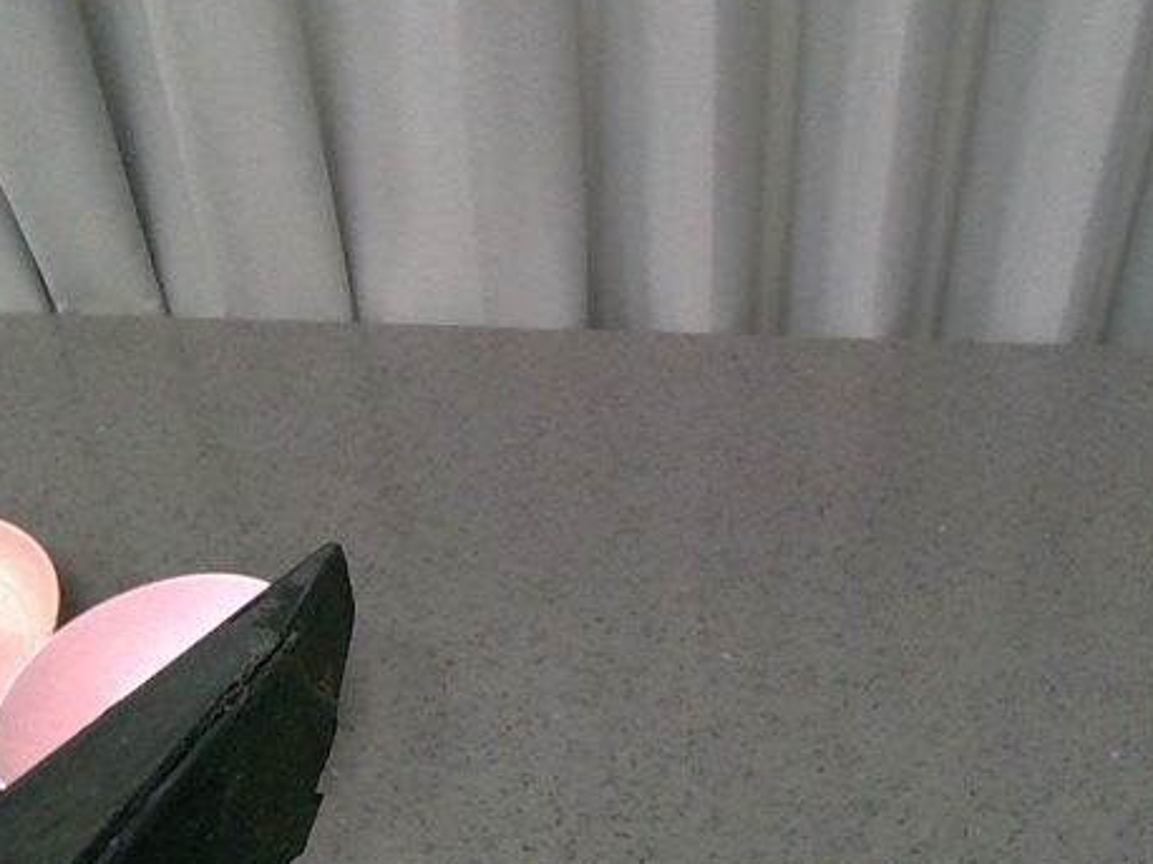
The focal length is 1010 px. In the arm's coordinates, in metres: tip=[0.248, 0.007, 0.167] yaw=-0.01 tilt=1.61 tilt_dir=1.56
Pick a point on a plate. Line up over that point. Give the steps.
Plate: at (137, 633)
Spot straight below the gripper: below the image
Offset right in the image ≈ -0.246 m
Offset up in the image ≈ 0.250 m
Image right, in the arm's axes = (cos(yaw), sin(yaw)) = (cos(-0.01), sin(-0.01)) = (1.000, -0.010)
Image up, in the arm's axes = (-sin(yaw), cos(yaw)) = (0.010, 1.000)
Move = offset right · image right + offset up · image up = -0.246 · (1.000, -0.010) + 0.250 · (0.010, 1.000) = (-0.243, 0.252) m
Target = tip + move = (0.248, 0.007) + (-0.243, 0.252) = (0.005, 0.259) m
Length of the move = √((-0.243)² + 0.252²) = 0.350 m
Lined up to begin with (within 0.02 m)? 0.350 ≥ 0.02, so no
